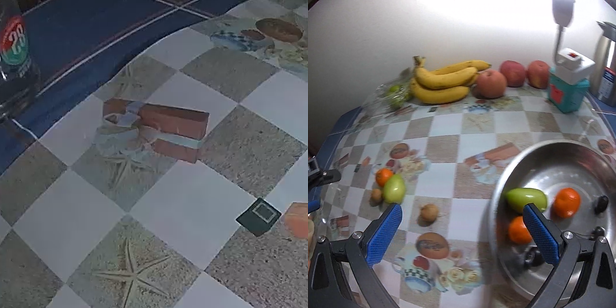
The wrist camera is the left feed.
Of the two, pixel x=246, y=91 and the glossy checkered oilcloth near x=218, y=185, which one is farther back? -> Pixel x=246, y=91.
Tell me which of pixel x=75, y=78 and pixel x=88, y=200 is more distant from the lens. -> Pixel x=75, y=78.
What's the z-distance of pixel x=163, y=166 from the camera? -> 26.1 cm.
